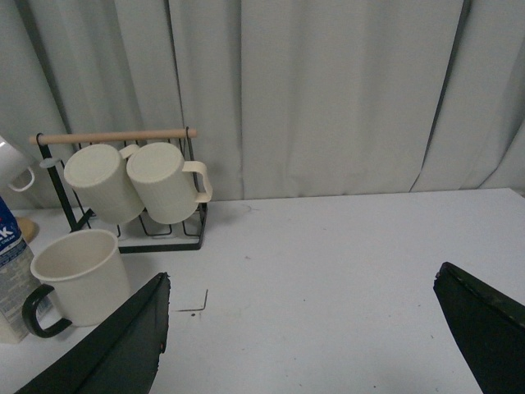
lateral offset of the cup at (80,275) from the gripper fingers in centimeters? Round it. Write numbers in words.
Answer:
Left by twenty-one centimetres.
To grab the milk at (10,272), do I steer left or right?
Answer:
Left.
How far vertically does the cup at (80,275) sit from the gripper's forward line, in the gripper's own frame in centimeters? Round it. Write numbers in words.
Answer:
Down by eighteen centimetres.
